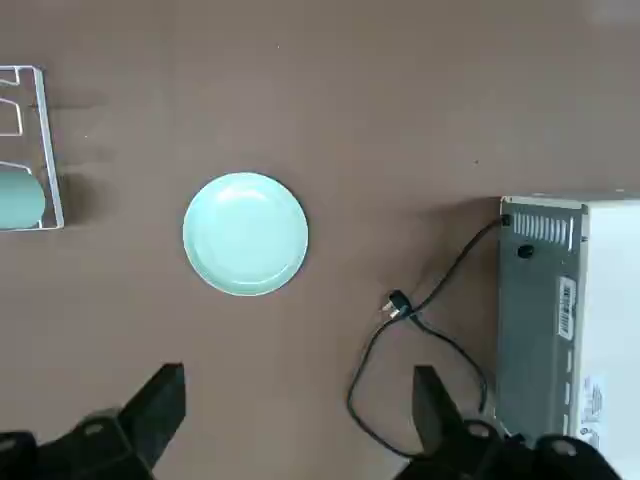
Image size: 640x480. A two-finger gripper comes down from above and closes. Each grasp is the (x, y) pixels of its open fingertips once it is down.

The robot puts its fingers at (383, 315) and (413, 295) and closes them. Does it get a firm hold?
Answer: Yes

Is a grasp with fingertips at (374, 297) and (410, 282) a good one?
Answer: No

